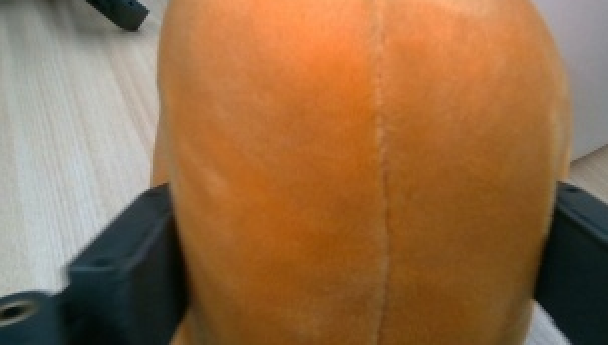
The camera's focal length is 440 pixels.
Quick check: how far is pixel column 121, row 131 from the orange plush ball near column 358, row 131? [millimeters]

215 millimeters

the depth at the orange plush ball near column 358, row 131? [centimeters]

6.1 centimeters

